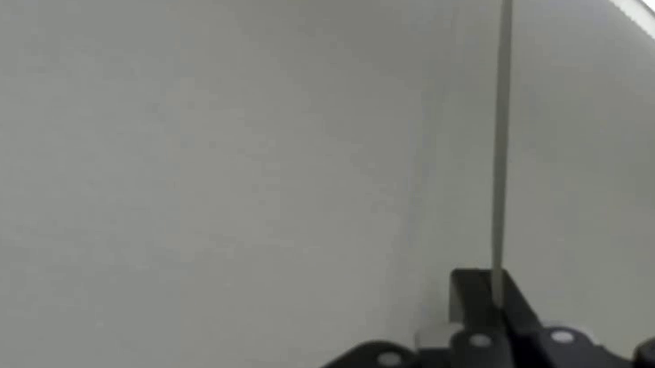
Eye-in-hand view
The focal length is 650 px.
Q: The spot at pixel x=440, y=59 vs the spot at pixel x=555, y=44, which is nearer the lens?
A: spot at pixel x=440, y=59
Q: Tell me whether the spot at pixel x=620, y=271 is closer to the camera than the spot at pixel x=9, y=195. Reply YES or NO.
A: NO
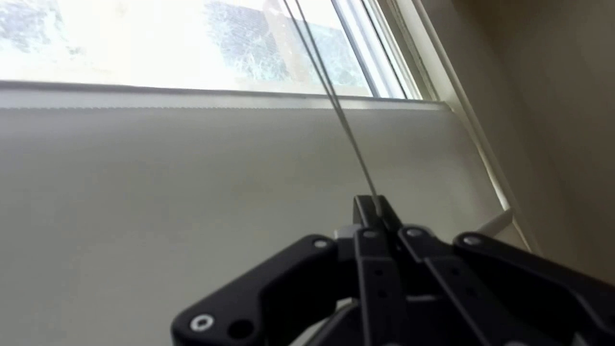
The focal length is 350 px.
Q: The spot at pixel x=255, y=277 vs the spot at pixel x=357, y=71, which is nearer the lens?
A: spot at pixel x=255, y=277
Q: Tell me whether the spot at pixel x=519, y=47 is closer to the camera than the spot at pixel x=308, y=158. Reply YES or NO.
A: NO
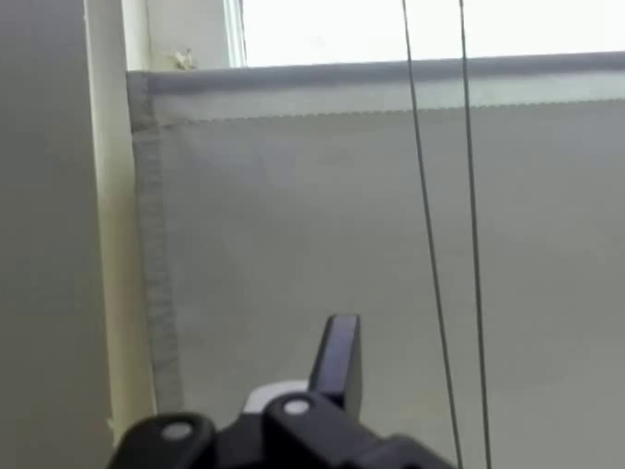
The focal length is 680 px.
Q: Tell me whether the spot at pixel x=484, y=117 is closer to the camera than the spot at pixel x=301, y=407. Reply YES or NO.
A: NO
